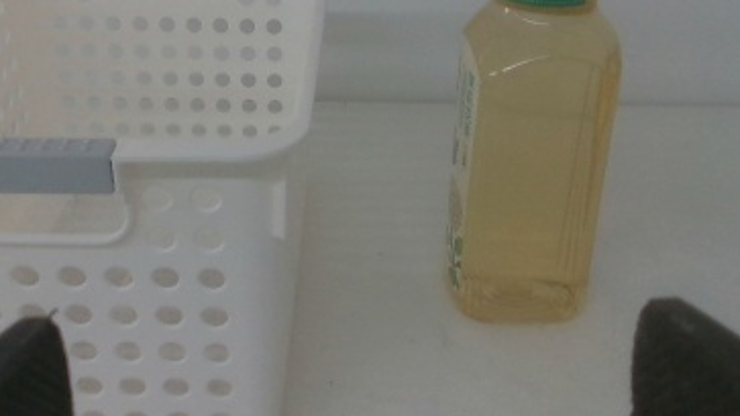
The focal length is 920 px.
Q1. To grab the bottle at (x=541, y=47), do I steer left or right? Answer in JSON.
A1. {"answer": "right"}

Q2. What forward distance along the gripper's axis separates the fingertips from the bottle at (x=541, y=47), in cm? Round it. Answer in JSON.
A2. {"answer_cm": 23}

